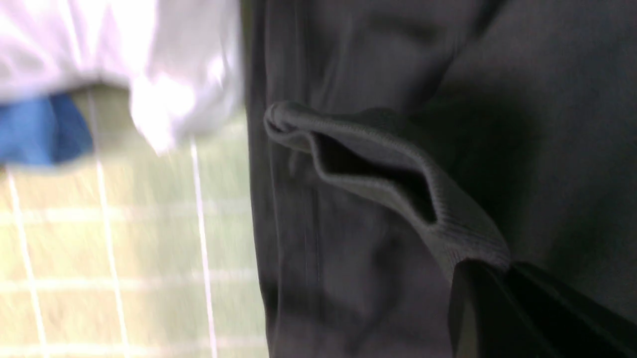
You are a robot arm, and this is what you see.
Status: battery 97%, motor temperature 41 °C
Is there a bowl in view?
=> No, none is visible.
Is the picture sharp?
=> No, it looks soft and somewhat blurry, especially toward the left.
What's the as-the-crow-flies distance from the point seen at (378, 164) to the surface at (513, 25) (m)?
=> 0.116 m
Calculate the distance from the surface at (551, 149) to the surface at (133, 19). [m]
=> 0.182 m
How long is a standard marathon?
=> A standard marathon is 42.195 kilometres, or about 26.2 miles.
what is distance of the point seen at (378, 164) to the camera
[m]
=> 0.139 m
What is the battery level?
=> 97%
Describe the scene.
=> Dark fabric, possibly clothing, lies across the right side of the view, with a raised fold near the middle. On the left is a pale surface with a grid of white lines, with white and blue material at the upper left. A dark shape, possibly part of the gripper, shows at the lower right edge.
Distance between the surface at (123, 281) and the surface at (490, 243) please
[m]
=> 0.198 m
